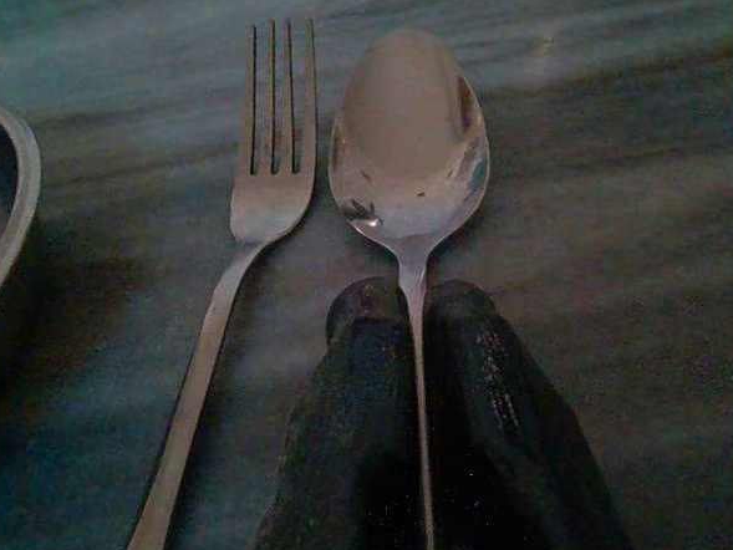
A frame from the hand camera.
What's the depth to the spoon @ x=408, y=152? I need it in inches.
Around 4.7 inches.
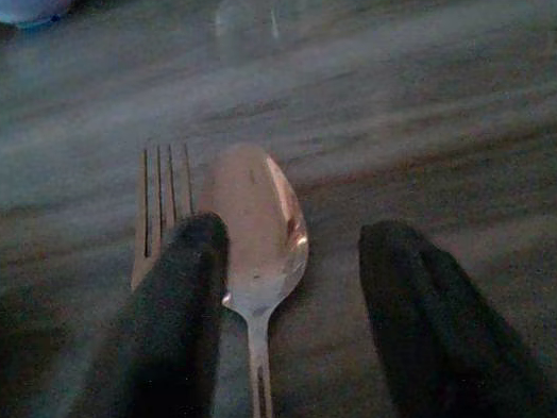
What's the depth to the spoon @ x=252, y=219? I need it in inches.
Around 5.8 inches.
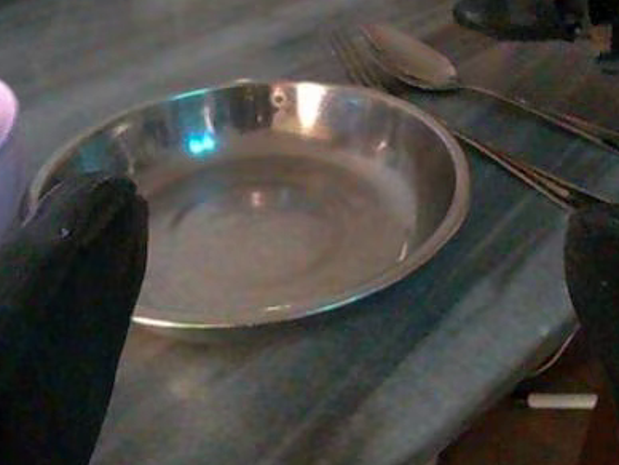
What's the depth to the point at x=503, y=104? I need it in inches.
Around 13.0 inches.
